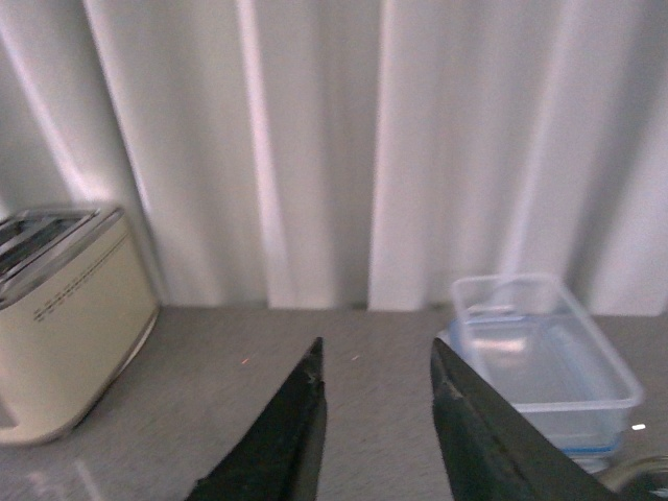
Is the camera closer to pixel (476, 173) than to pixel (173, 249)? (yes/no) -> yes
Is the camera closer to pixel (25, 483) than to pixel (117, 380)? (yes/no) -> yes
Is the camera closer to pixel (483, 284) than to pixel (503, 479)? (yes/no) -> no
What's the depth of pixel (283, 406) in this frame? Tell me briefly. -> Somewhere near 75 mm.
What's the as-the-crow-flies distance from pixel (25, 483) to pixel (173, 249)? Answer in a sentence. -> I'd say 303 mm.
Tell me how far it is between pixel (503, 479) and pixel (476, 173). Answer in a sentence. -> That's roughly 477 mm.
